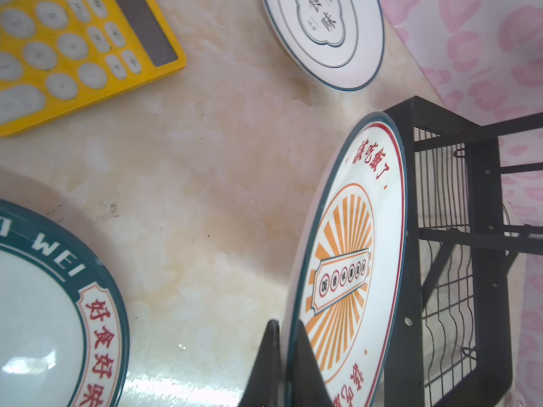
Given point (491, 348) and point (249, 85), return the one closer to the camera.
Point (249, 85).
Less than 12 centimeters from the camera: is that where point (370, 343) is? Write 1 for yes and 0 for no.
0
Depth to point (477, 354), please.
40.7 centimeters.
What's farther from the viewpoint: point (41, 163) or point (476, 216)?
Point (476, 216).
